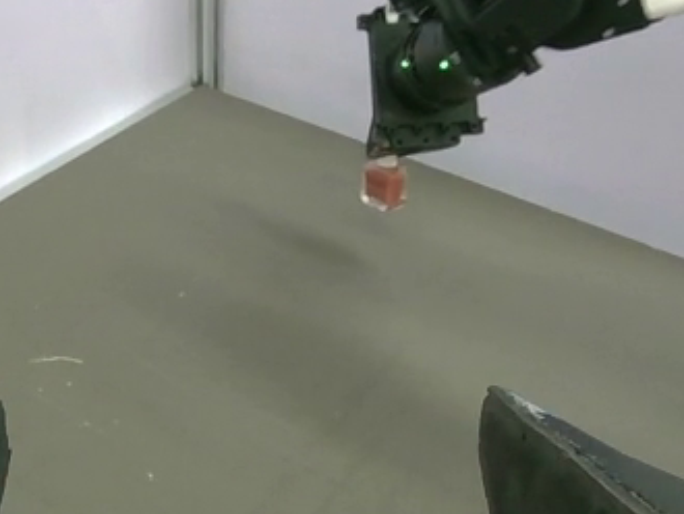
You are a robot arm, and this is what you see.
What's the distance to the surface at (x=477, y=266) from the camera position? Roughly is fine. About 744 mm.
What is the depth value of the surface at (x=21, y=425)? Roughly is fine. About 540 mm.
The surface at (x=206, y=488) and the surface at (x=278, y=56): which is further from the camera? The surface at (x=278, y=56).
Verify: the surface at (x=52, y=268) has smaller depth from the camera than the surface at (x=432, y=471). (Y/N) N.
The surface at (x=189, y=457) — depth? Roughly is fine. About 538 mm.
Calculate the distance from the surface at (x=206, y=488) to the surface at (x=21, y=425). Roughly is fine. About 141 mm.
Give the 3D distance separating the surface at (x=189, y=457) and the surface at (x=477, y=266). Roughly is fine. About 328 mm.
